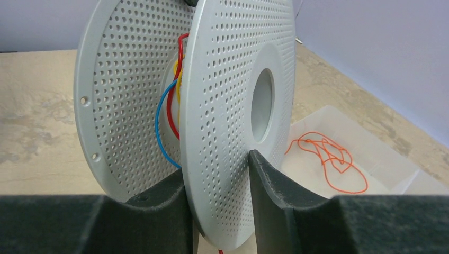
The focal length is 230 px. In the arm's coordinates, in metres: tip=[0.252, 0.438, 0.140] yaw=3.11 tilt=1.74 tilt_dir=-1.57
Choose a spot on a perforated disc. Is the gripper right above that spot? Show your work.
Perforated disc: pixel (239, 67)
Where the gripper would land: (226, 154)
Offset right in the picture: about -0.004 m
Offset up in the picture: about 0.005 m
Picture right, in the arm's axes = (cos(yaw), sin(yaw)) = (cos(3.11), sin(3.11)) = (-1.000, 0.032)
Picture up, in the arm's axes = (-sin(yaw), cos(yaw)) = (-0.032, -1.000)
Move = offset right * picture right + offset up * picture up = -0.004 * (-1.000, 0.032) + 0.005 * (-0.032, -1.000) = (0.004, -0.005) m
Goal = tip + move = (0.252, 0.438) + (0.004, -0.005) = (0.256, 0.433) m
Distance to move = sqrt(0.004^2 + (-0.005)^2) = 0.006 m
Lined up (within 0.02 m)? 0.006 < 0.02, so yes
